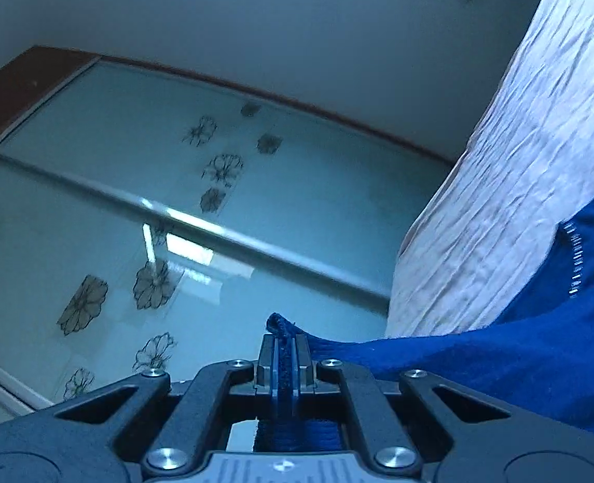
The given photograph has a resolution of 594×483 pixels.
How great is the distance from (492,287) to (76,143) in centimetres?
149.2

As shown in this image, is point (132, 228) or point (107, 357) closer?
point (107, 357)

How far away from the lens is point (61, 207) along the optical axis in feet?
3.865

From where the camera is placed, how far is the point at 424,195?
1.534 meters

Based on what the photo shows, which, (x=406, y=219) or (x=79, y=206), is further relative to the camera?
(x=406, y=219)

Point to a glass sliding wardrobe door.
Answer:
[130, 228]

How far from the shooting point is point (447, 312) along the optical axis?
0.538 meters

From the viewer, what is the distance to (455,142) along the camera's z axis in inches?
63.41

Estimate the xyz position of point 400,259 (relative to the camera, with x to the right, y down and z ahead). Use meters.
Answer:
(0.243, 0.042, 0.885)

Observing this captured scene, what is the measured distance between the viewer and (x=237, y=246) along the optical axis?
121.0cm

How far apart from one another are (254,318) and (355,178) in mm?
709

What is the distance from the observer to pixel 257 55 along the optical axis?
156.9 cm

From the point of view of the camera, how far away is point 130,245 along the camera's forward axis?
1.160 metres

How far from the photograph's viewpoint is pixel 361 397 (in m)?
0.076

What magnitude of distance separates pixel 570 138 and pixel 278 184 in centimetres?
111.5

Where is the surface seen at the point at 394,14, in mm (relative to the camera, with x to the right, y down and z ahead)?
(374, -863, 1262)

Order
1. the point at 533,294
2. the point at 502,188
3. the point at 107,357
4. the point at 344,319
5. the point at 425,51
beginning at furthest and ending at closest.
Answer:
the point at 425,51 > the point at 344,319 > the point at 107,357 > the point at 502,188 > the point at 533,294

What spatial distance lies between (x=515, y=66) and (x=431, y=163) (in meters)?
1.164
